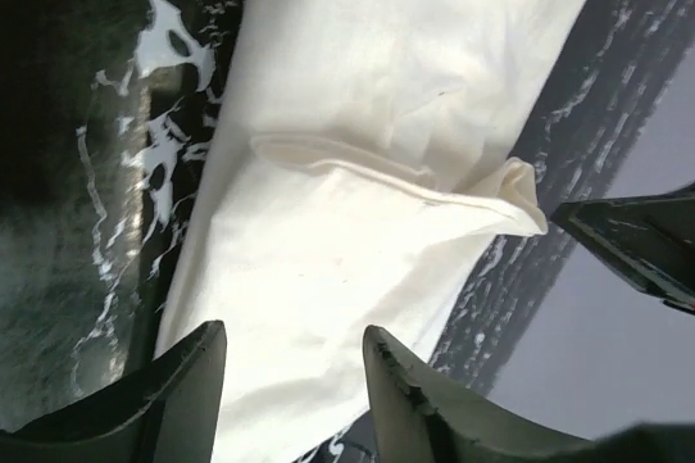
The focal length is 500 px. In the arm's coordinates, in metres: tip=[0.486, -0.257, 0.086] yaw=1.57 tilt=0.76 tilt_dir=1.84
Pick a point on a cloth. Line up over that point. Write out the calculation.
Cloth: pixel (389, 76)
Where the gripper would land: (195, 254)
Offset right in the picture ≈ 0.093 m
Offset up in the picture ≈ 0.045 m
Picture right, in the arm's axes = (cos(yaw), sin(yaw)) = (cos(1.57), sin(1.57)) = (0.001, 1.000)
Picture up, in the arm's axes = (-sin(yaw), cos(yaw)) = (-1.000, 0.001)
Move = offset right × picture right + offset up × picture up = 0.093 × (0.001, 1.000) + 0.045 × (-1.000, 0.001) = (-0.045, 0.093) m
Target = tip + move = (0.486, -0.257) + (-0.045, 0.093) = (0.441, -0.164) m
Distance to move = √((-0.045)² + 0.093²) = 0.103 m
Already lined up (within 0.02 m)? 0.103 ≥ 0.02, so no
